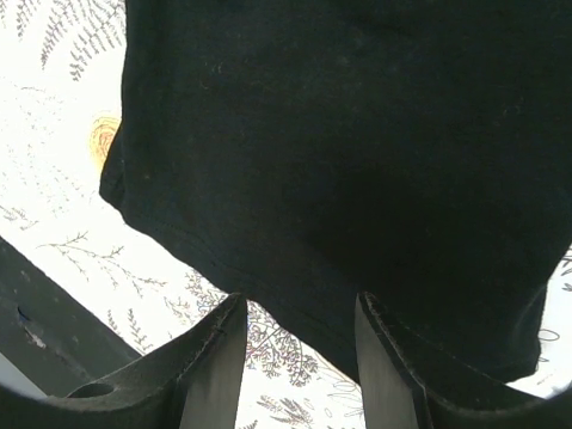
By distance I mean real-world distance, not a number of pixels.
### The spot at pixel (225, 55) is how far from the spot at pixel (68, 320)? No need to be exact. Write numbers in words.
twenty-two centimetres

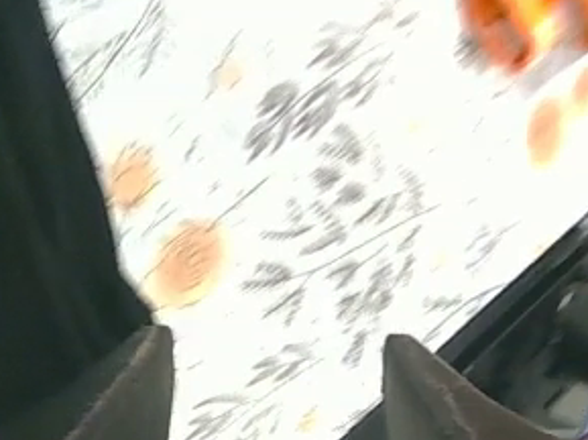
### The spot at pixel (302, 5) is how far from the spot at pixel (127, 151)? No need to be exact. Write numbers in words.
eight centimetres

